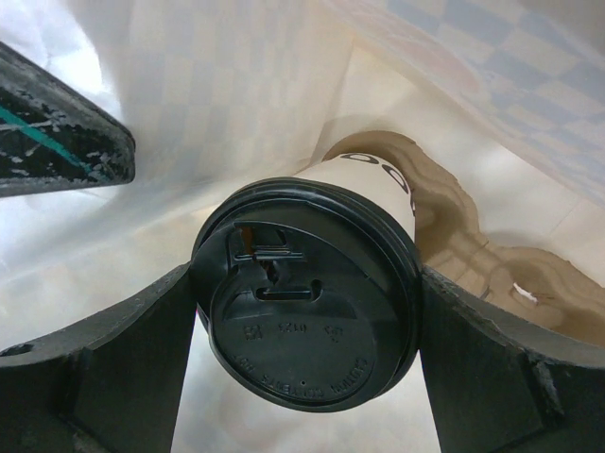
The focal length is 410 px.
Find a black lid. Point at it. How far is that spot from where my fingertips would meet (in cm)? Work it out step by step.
Where the fingertips would meet: pixel (304, 274), depth ≈ 15.0 cm
Black lid: pixel (306, 263), depth ≈ 12.4 cm
Forward = object depth - fingertip depth = 12.4 - 15.0 = -2.6 cm
Right of the fingertips ≈ 0.1 cm
Down from the fingertips ≈ -0.6 cm
Distance = sqrt(forward^2 + right^2 + down^2) = sqrt((-2.6)^2 + 0.1^2 + (-0.6)^2) = 2.7 cm
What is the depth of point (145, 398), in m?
0.097
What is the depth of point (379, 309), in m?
0.124
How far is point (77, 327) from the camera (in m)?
0.089
